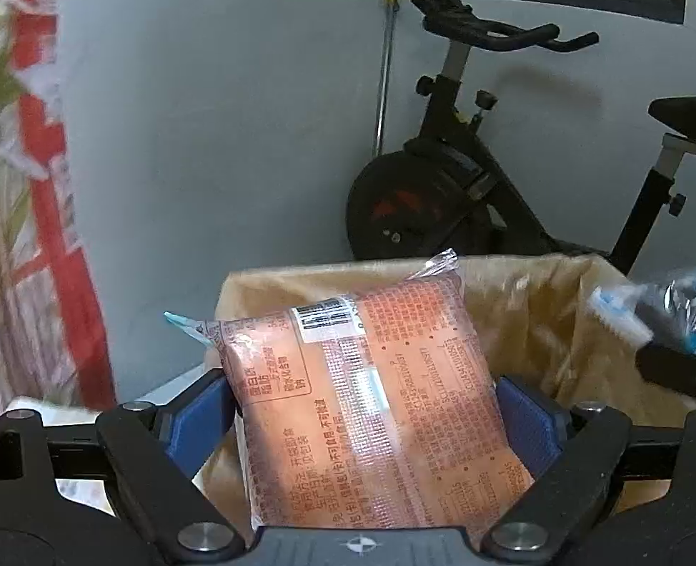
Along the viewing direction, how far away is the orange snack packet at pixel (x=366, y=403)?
13.9 cm
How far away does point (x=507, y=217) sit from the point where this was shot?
128.6 cm
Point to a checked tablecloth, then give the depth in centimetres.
I can't answer that: there isn't a checked tablecloth in the photo.
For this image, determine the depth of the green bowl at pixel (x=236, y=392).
I can't see the green bowl here.
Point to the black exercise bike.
(x=490, y=179)
